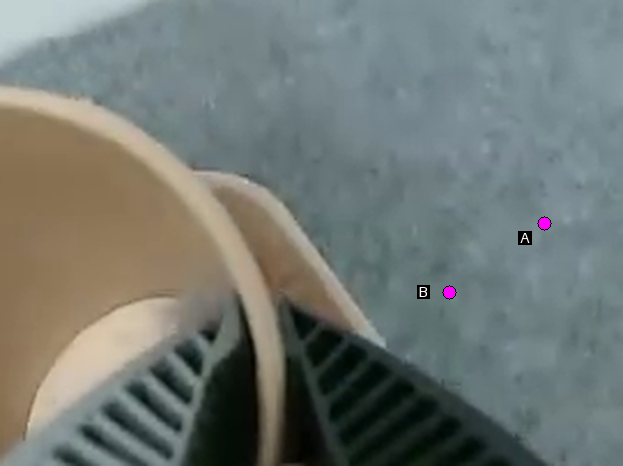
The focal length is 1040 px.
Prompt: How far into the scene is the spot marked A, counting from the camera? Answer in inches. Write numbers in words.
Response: twelve inches

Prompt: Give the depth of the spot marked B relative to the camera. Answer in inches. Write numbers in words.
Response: twelve inches

